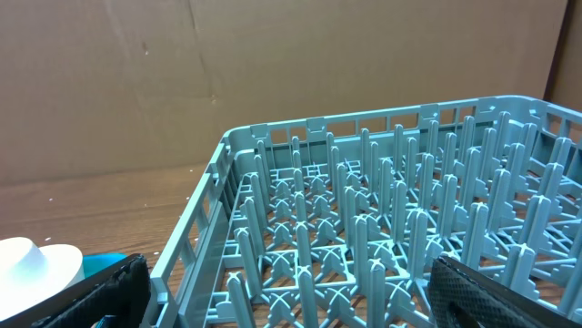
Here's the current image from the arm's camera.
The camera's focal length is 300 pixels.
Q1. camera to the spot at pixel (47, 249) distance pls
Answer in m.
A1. about 0.333 meters

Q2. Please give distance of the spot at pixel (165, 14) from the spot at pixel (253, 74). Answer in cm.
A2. about 18.0 centimeters

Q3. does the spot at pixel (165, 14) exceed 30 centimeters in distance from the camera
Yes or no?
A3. yes

